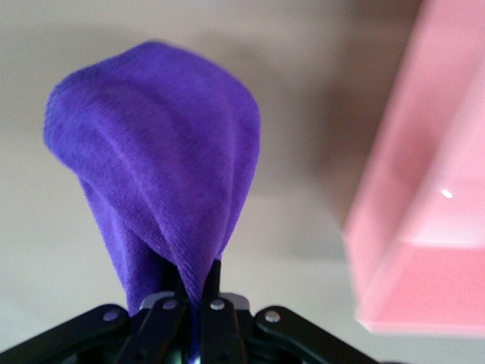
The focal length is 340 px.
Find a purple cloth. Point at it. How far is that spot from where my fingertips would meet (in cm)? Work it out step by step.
Where the fingertips would meet: pixel (203, 279), depth ≈ 16.4 cm
Purple cloth: pixel (155, 128), depth ≈ 16.1 cm
Ahead = object depth - fingertip depth = 16.1 - 16.4 = -0.3 cm
Right of the fingertips ≈ -2.3 cm
Down from the fingertips ≈ -7.4 cm
Straight-line distance = √(ahead² + right² + down²) = √((-0.3)² + (-2.3)² + (-7.4)²) = 7.8 cm
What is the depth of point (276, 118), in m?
0.299
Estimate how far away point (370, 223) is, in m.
0.312
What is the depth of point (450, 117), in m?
0.292
